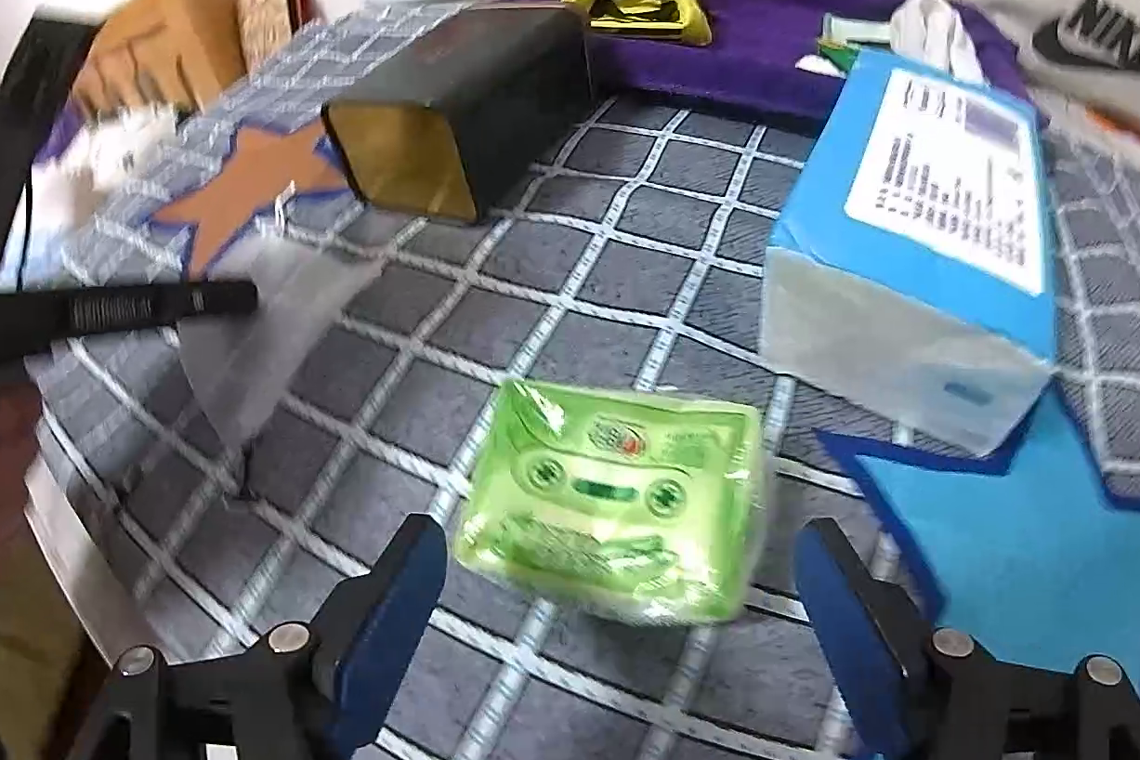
how far the blue tissue pack located at x=911, y=243 from the green tissue packet located at x=611, y=504
Answer in a sentence.
Answer: The vector from the blue tissue pack located at x=911, y=243 to the green tissue packet located at x=611, y=504 has a length of 10.5 cm.
I'm about to grab the green tissue packet. How wide is it? Answer in a sentence.
Answer: The physical width of the green tissue packet comes out to 7.3 cm.
depth of the green tissue packet
Answer in a sentence.
Answer: Judging by eye, the green tissue packet is 13.3 cm from the camera.
